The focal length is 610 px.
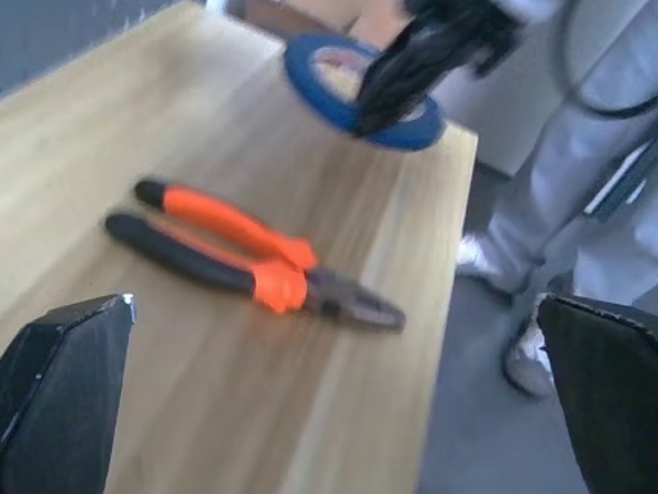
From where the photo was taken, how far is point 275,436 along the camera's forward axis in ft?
0.828

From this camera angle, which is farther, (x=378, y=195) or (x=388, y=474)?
(x=378, y=195)

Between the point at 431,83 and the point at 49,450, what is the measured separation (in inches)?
11.39

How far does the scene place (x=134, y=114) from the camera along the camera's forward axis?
0.390 metres

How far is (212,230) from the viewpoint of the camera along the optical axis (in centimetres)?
32.3

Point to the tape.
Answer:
(325, 75)

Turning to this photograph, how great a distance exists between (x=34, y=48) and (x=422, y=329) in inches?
11.47

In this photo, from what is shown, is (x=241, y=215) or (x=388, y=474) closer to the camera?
(x=388, y=474)

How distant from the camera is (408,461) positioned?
267 millimetres

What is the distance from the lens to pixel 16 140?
0.330 metres

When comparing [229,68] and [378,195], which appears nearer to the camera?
[378,195]

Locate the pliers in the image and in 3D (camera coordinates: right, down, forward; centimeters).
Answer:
(281, 287), at (-2.3, 2.0, 29.6)

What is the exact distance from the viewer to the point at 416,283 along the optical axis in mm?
359

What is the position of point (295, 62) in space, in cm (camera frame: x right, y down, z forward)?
(-2.2, -11.8, 38.9)

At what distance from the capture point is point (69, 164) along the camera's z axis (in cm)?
33.2

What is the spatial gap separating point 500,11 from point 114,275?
0.223 metres

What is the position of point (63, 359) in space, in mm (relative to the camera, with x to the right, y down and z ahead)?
(-33, 14, 73)

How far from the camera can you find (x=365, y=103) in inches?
13.48

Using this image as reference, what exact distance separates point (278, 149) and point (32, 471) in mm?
366
